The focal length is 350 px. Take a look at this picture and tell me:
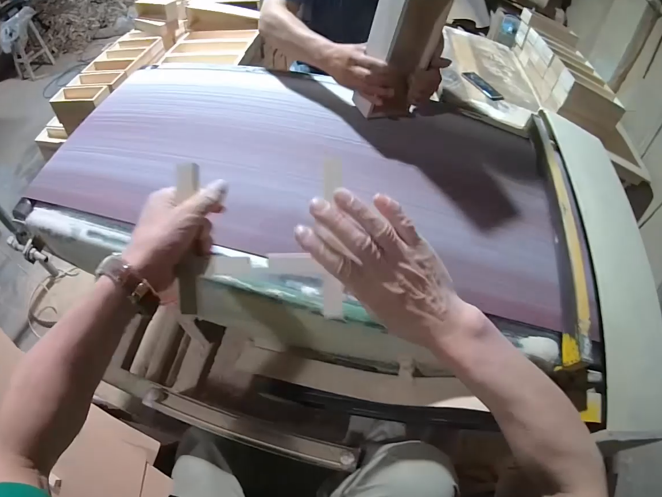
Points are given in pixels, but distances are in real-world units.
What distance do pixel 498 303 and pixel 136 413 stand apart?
3.485 feet

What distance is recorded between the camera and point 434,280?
0.298 m

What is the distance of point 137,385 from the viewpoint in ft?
2.247

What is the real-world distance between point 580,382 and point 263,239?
535 mm

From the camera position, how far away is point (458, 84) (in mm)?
1058

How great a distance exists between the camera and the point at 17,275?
3.554ft

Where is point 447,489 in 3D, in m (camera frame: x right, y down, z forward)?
(0.127, 0.247, 0.290)

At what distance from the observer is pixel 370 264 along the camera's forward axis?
0.938ft

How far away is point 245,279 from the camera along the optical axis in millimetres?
444

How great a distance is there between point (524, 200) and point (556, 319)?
0.227 metres

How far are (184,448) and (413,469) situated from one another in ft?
1.689

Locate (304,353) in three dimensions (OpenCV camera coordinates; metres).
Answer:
(-0.043, 0.176, 0.574)

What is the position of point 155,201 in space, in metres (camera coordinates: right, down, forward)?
(-0.166, -0.047, 0.306)

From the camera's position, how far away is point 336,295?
33.1cm

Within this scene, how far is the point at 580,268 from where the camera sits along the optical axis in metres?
0.453

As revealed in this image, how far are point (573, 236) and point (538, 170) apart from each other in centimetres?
20.4

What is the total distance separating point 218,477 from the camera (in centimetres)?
52.2
